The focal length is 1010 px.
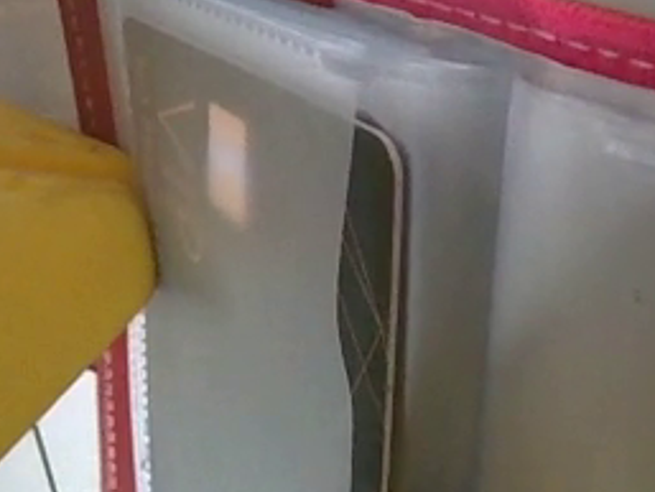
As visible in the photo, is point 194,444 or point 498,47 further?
point 194,444

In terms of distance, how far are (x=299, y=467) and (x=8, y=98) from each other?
9.6 cm

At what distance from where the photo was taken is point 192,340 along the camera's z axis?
13.1 centimetres

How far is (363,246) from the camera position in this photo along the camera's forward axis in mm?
91

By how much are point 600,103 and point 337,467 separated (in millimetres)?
52

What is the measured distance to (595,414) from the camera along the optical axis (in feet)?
0.26

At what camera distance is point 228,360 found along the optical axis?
0.12 meters

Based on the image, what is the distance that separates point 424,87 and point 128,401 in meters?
0.10

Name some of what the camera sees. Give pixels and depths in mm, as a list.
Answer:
- dark credit card [373,319]: 91 mm
- card holder [597,39]: 71 mm

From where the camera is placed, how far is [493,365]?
3.46 inches

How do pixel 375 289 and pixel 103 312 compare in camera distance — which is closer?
pixel 375 289

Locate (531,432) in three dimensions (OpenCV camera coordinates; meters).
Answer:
(0.017, 0.016, 0.087)

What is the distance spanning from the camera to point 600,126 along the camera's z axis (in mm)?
72

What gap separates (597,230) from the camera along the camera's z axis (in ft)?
0.24

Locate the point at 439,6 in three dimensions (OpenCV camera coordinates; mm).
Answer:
(9, -20, 83)

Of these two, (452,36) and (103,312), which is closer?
(452,36)

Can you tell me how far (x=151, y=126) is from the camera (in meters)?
0.12
